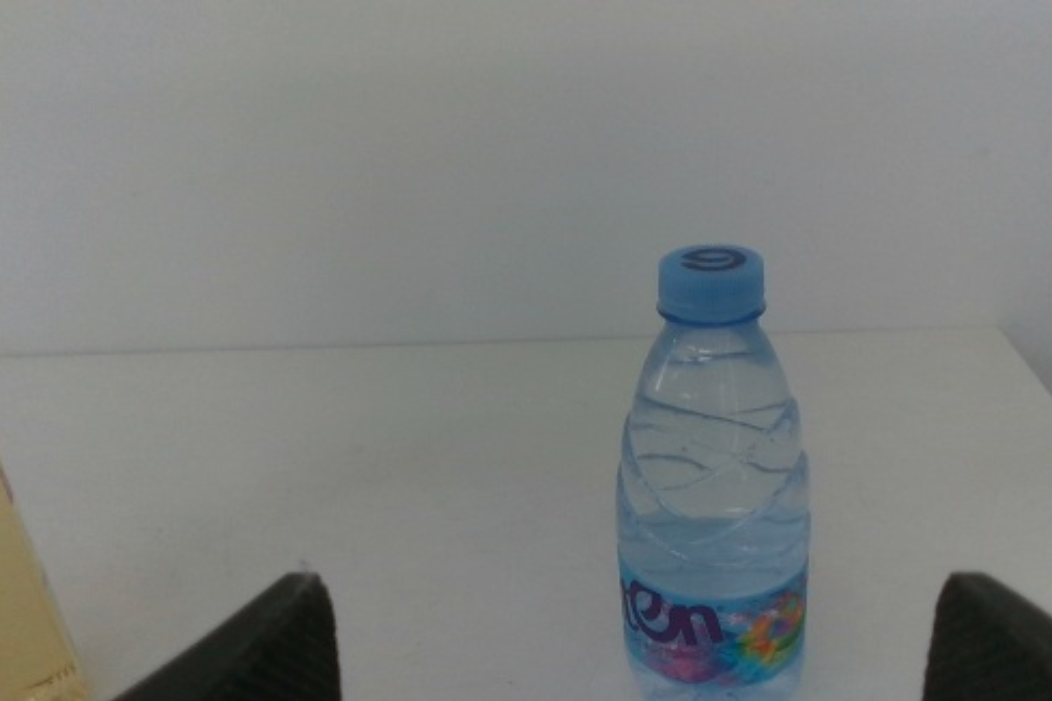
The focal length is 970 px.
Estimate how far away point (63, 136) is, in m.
0.601
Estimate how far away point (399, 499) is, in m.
0.481
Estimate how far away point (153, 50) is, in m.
0.572
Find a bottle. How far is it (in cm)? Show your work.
Location: (713, 497)
Edge pixels: (618, 487), (805, 487)
Size in pixels = 805 - 618 = 187 px
Actual size: about 5.9 cm
Distance = focal length * actual size / size in pixels = 970 * 5.9 / 187 = 30.6 cm
